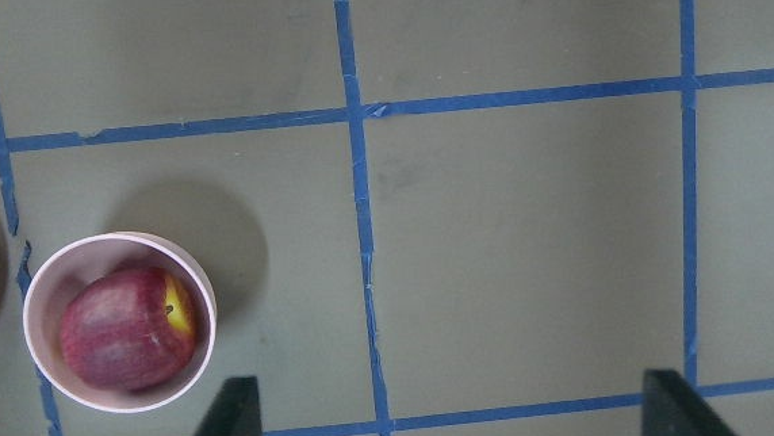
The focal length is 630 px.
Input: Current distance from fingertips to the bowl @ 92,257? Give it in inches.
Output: The fingertips are 13.5 in from the bowl @ 92,257.
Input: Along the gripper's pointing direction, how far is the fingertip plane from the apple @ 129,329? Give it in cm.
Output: I'd say 21.4 cm.
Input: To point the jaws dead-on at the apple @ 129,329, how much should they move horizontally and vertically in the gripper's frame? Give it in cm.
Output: The sideways and vertical offset from the gripper's axis to the apple @ 129,329 is 17.9 cm left and 6.7 cm down.
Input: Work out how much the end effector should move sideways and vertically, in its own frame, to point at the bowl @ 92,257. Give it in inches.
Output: The alignment correction needed for the bowl @ 92,257 in the gripper frame is 8.7 in left and 1.3 in down.
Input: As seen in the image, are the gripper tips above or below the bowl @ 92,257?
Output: In the image, the gripper tips are below the bowl @ 92,257.
